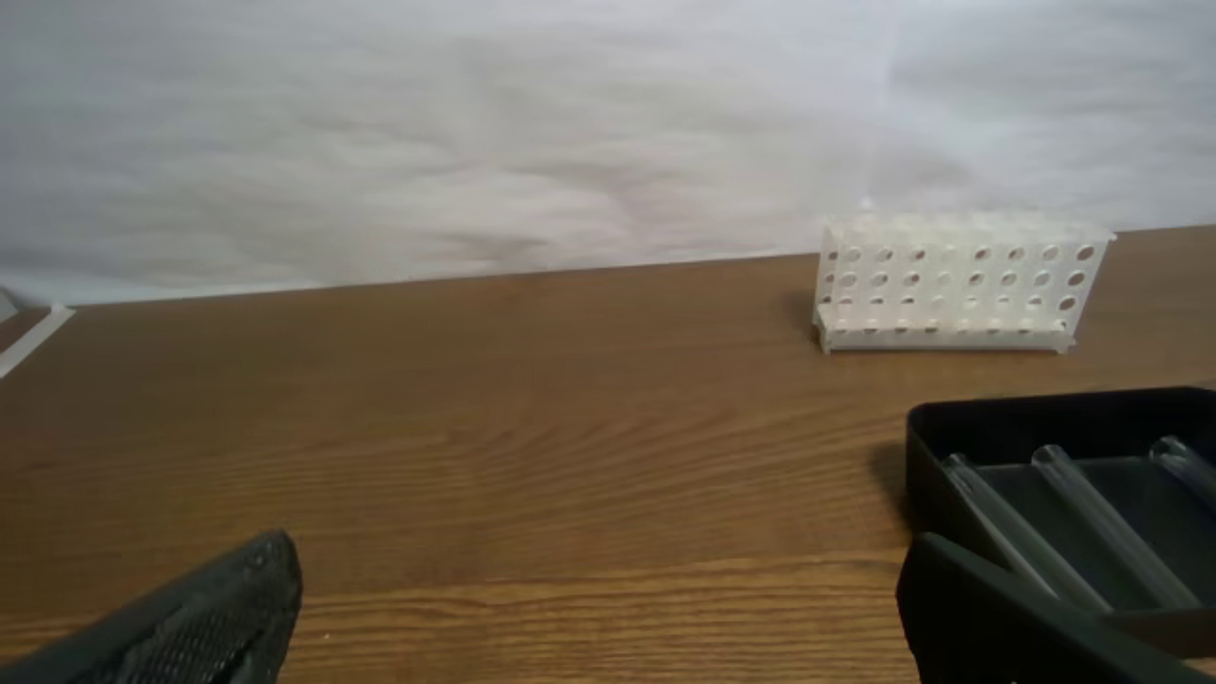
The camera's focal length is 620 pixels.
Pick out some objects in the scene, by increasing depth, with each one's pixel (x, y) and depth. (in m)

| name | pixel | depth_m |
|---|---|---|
| glass test tube | [1032, 557] | 0.289 |
| glass test tube | [1063, 475] | 0.335 |
| glass test tube | [1173, 455] | 0.340 |
| black plastic tray | [1110, 434] | 0.340 |
| white test tube rack | [969, 280] | 0.450 |

